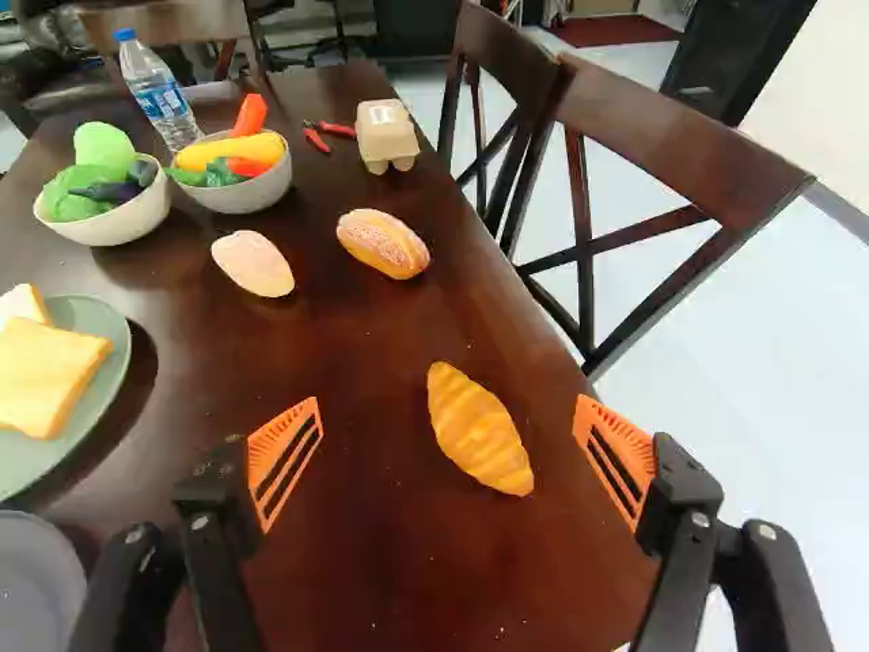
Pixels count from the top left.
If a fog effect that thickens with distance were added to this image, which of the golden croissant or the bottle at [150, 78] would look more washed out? the bottle
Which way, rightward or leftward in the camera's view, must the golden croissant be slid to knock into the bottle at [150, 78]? leftward
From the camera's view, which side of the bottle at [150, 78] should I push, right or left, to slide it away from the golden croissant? right
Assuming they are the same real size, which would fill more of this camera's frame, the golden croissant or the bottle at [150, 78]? the golden croissant
